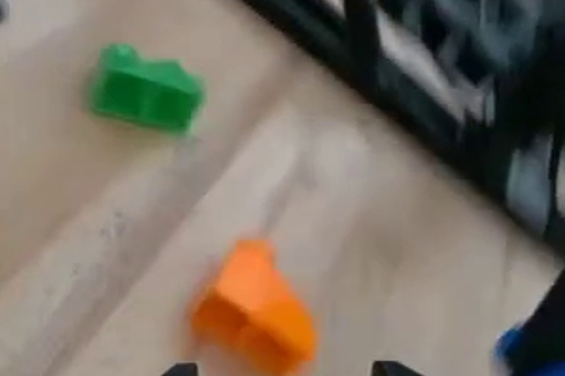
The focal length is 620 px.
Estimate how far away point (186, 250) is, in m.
0.349
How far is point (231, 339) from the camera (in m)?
0.325
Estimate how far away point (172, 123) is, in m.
0.390
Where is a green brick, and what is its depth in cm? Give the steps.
Location: (148, 91)
Endpoints: (94, 73), (199, 106)
Apparent span = √((199 - 94)² + (106 - 73)²) = 110 px
True span ≈ 6.6 cm
Distance = focal length · true span / apparent span = 620 · 6.6 / 110 = 37.2 cm
